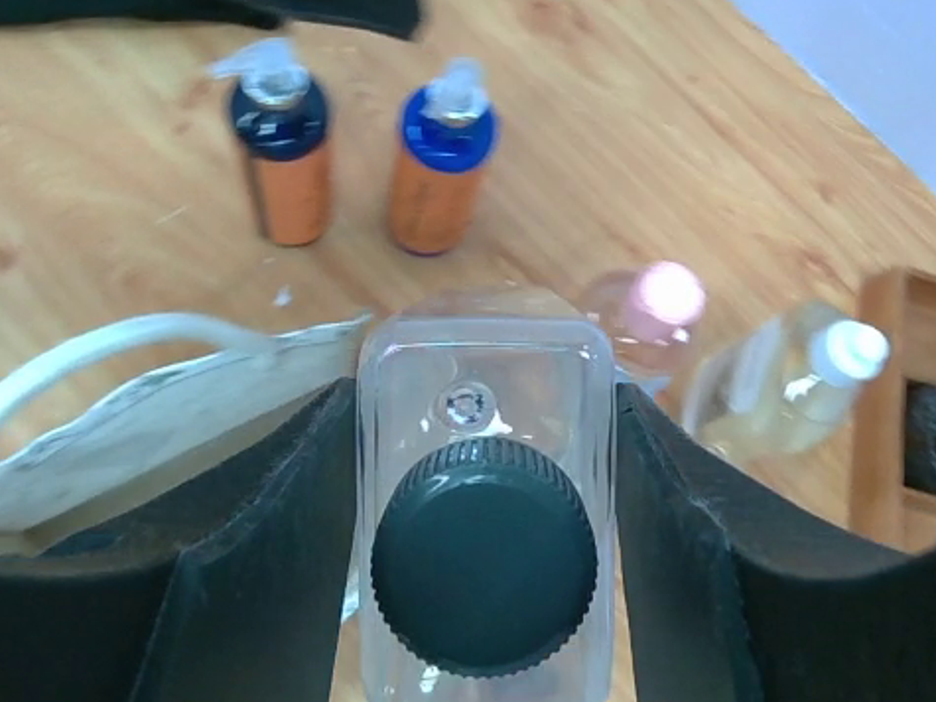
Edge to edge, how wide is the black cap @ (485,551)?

about 3.4 cm

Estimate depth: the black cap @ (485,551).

about 11.4 cm

